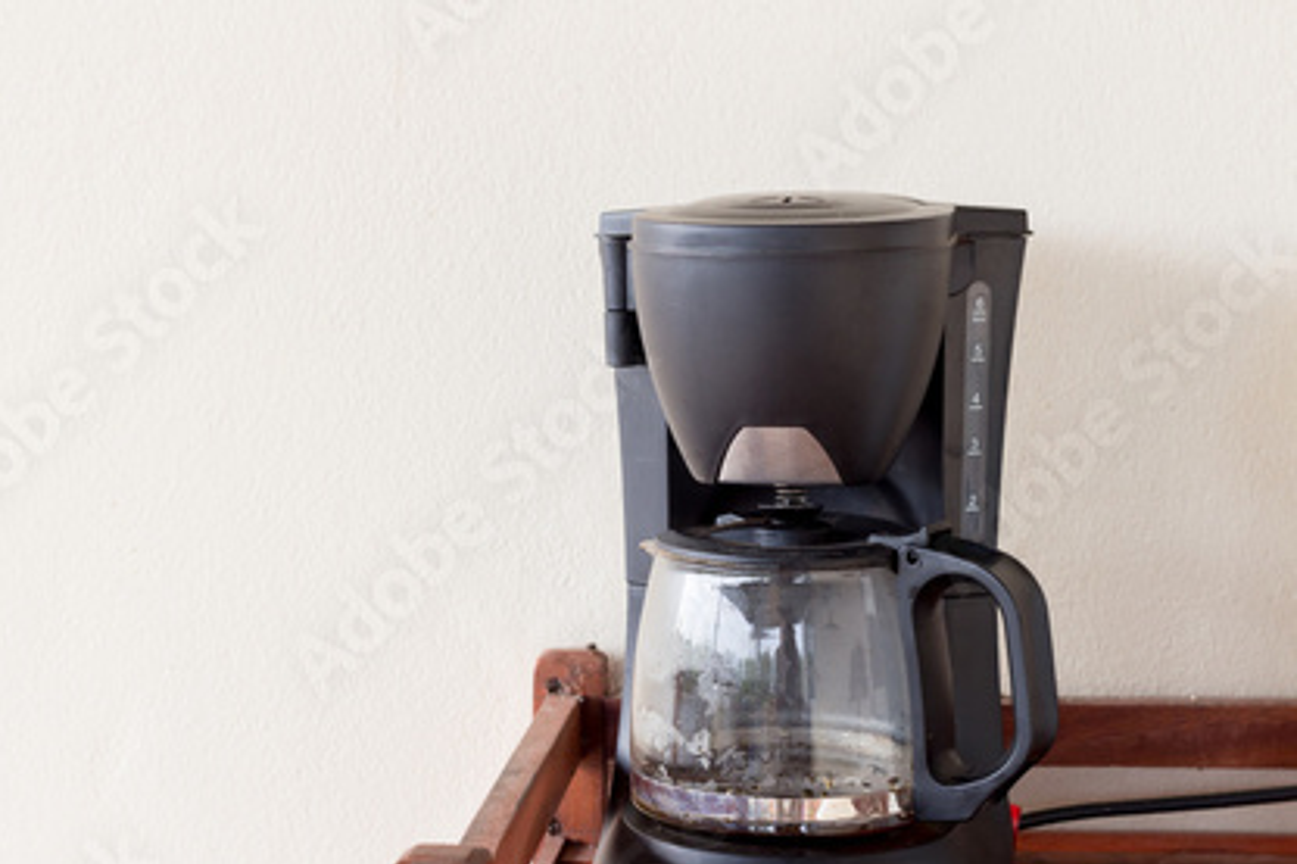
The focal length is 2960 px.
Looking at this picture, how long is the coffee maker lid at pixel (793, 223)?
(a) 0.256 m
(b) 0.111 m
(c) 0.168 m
b

